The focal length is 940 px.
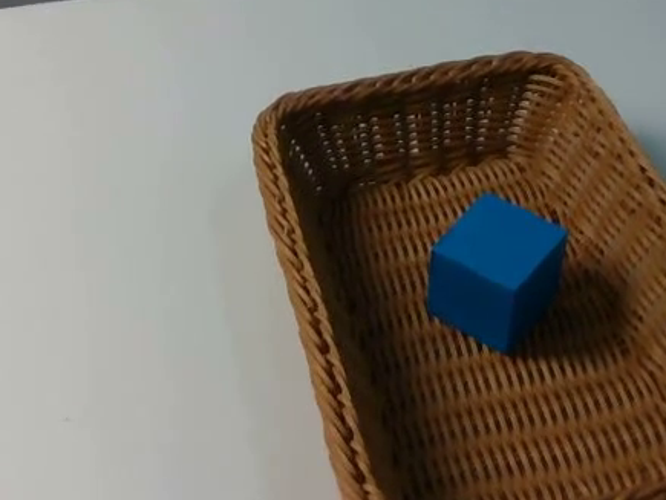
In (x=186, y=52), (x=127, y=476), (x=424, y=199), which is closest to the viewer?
(x=127, y=476)

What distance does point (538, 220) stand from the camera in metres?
0.47

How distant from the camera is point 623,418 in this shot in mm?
449

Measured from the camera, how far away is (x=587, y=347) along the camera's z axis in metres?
0.48

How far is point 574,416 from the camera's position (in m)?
0.45

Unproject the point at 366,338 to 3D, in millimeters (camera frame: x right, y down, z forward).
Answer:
(18, 47, 491)

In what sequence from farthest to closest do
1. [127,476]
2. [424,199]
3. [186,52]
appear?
[186,52] > [424,199] > [127,476]

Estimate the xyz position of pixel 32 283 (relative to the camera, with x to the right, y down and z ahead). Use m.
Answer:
(-0.173, 0.020, 0.545)

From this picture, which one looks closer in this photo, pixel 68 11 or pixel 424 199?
pixel 424 199

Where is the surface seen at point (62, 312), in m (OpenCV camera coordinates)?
(-0.152, 0.035, 0.528)

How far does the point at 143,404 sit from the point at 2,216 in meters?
0.18

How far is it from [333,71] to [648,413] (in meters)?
0.34

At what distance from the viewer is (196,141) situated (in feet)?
2.06

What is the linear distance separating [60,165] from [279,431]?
25.8cm

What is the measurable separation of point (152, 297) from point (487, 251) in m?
0.20

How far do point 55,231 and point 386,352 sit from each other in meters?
0.23

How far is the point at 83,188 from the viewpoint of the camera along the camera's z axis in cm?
60.1

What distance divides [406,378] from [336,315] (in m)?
0.05

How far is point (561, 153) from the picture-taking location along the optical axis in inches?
21.74

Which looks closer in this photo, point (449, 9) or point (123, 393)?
point (123, 393)

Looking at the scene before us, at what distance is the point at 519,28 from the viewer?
69.8 centimetres

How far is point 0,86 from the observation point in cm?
68.2
